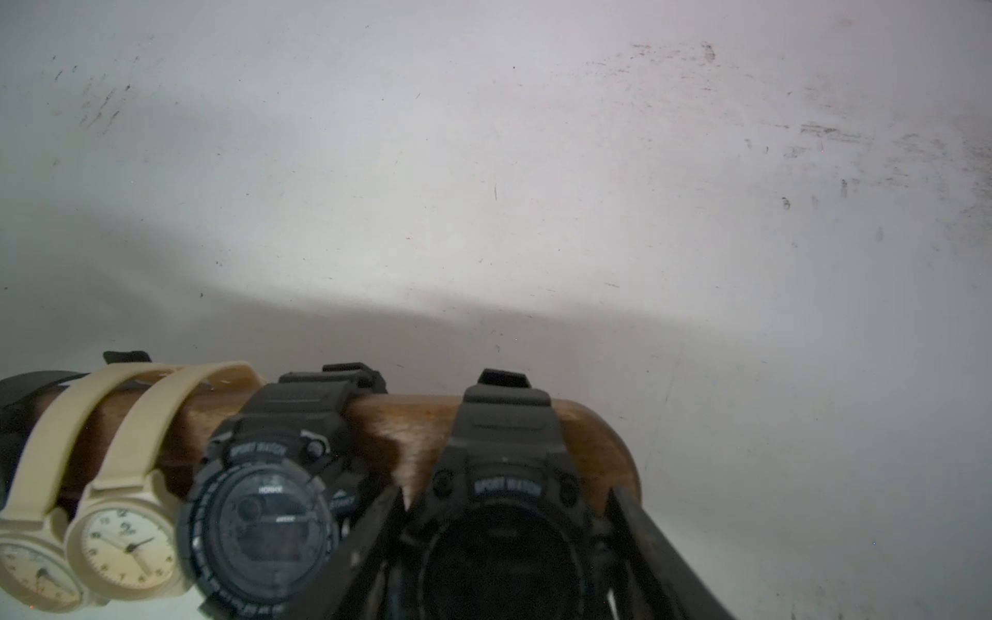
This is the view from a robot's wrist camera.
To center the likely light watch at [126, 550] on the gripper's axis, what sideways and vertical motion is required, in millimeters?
left 109; down 16
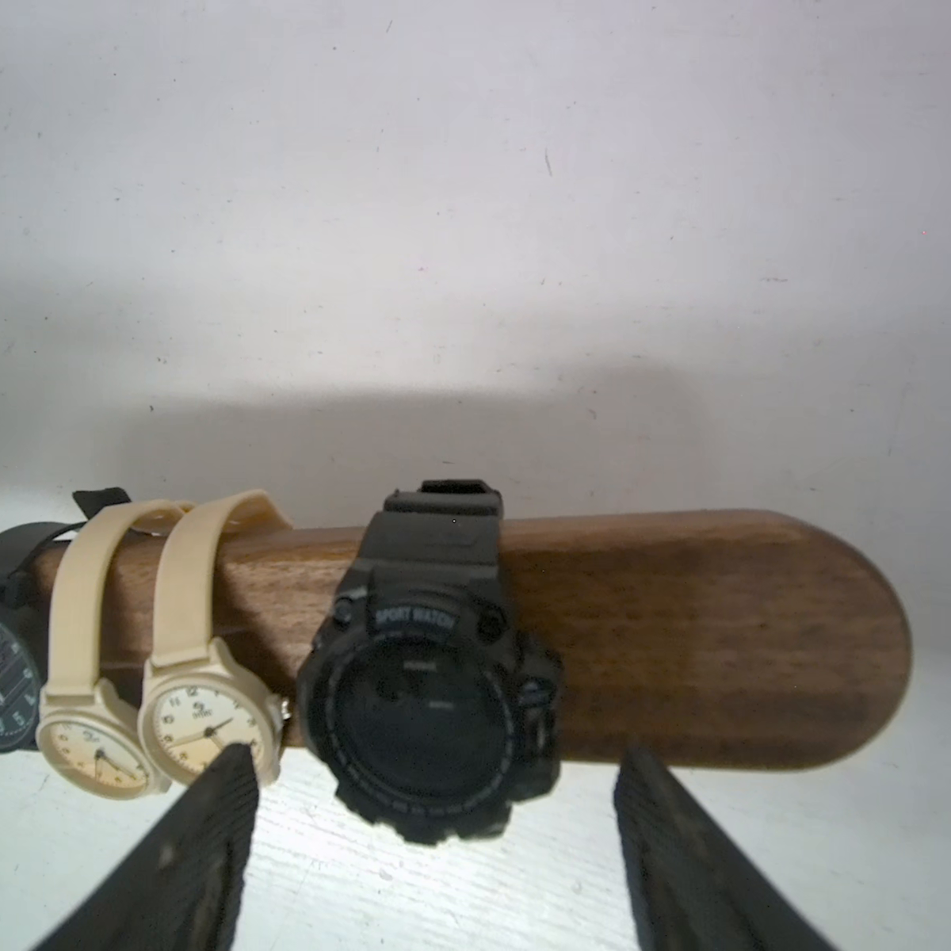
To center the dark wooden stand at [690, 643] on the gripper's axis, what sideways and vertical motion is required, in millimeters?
right 53; up 9
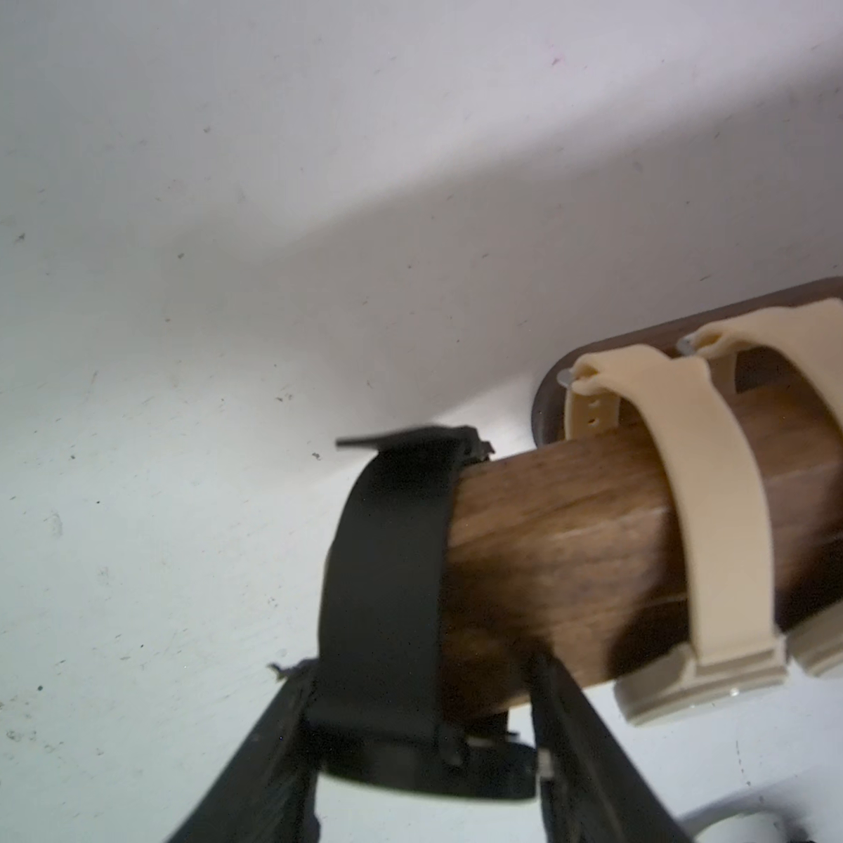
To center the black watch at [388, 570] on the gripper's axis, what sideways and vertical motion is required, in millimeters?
left 8; up 30
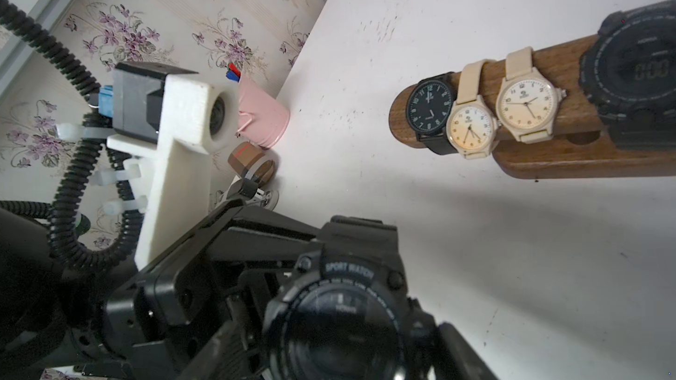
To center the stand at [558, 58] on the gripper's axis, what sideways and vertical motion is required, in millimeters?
right 136; up 55
